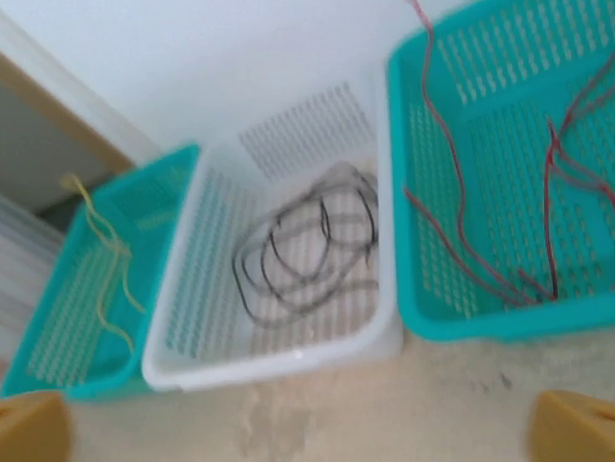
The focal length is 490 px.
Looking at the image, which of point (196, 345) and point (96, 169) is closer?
point (196, 345)

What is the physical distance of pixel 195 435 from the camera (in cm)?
51.9

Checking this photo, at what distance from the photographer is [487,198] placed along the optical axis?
0.475 m

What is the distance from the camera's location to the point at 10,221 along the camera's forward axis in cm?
87.6

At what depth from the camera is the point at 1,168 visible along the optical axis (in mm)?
3158

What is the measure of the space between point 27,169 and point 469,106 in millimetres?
3303

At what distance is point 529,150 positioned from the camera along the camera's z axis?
1.563 ft

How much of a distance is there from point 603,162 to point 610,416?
1.353 ft

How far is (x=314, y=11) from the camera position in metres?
0.592

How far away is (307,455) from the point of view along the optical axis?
0.433m

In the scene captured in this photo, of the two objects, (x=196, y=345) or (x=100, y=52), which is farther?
(x=100, y=52)

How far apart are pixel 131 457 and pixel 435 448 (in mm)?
363

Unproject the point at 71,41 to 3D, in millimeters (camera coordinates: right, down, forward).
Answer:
(-326, -262, 666)

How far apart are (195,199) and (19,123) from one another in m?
2.749

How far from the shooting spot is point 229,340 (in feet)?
1.764

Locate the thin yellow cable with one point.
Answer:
(113, 327)

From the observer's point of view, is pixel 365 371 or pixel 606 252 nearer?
pixel 606 252

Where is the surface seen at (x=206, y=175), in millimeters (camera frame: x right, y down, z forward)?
(-128, -70, 618)
